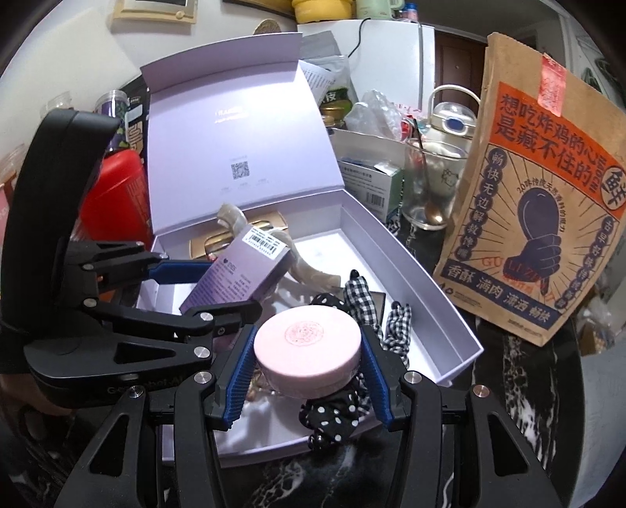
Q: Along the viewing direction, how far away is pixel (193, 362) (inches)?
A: Approximately 3.3 inches.
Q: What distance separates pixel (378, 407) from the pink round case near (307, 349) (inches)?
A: Approximately 1.6 inches.
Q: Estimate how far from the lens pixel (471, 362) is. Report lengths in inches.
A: Approximately 4.4 inches.
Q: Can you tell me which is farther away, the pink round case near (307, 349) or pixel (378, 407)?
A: The pink round case near (307, 349).
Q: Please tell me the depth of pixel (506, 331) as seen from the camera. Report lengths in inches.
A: Approximately 6.9 inches.
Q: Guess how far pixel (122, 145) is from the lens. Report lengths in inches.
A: Approximately 8.5 inches.
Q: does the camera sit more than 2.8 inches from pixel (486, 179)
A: Yes.
